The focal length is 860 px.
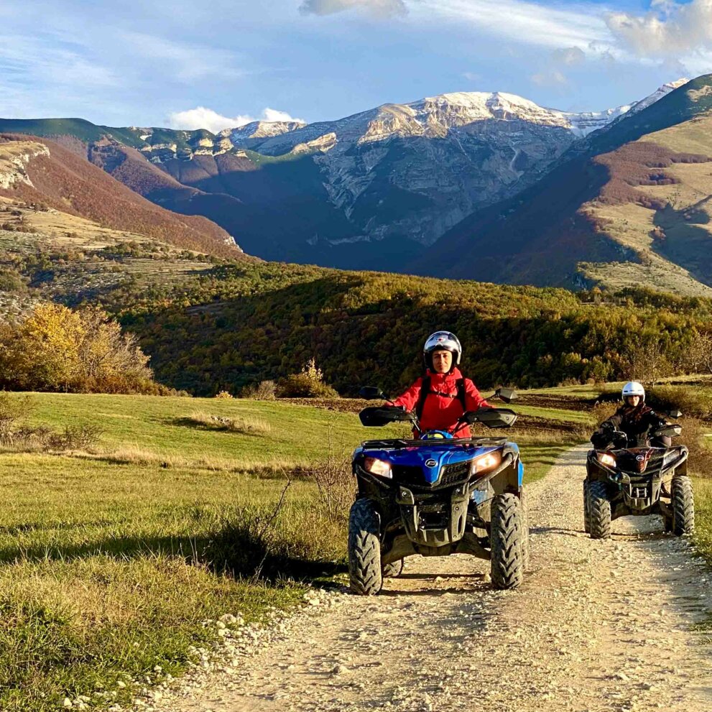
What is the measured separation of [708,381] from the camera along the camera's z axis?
4525 cm

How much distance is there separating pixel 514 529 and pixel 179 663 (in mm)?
3112

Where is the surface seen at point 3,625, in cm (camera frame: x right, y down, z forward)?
(-236, 180, 579)

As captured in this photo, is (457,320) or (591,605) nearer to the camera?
(591,605)

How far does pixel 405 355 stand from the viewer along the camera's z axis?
7238 centimetres

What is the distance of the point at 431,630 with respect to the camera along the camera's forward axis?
646cm

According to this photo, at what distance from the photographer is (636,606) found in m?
7.07

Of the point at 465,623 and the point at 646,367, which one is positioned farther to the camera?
the point at 646,367

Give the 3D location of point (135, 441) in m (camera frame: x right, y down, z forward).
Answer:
(-7.66, 2.97, 30.02)

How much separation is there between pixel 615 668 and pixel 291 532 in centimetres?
462

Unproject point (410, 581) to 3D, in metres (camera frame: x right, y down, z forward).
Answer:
(0.54, 2.22, 8.51)

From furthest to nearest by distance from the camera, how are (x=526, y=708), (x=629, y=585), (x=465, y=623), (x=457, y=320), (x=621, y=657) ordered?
(x=457, y=320) → (x=629, y=585) → (x=465, y=623) → (x=621, y=657) → (x=526, y=708)

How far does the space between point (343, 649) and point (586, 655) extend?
1.65 metres

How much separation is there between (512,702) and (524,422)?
32756 millimetres

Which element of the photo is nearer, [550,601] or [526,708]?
[526,708]

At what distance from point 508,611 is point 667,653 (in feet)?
4.81

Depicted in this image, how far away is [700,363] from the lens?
187ft

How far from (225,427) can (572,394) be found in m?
20.9

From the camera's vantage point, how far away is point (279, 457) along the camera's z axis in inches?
1076

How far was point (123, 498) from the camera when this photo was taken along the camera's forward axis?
56.4 ft

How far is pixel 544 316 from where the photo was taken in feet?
231

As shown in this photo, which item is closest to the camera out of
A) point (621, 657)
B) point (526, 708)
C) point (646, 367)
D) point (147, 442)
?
point (526, 708)

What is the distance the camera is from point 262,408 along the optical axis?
127ft
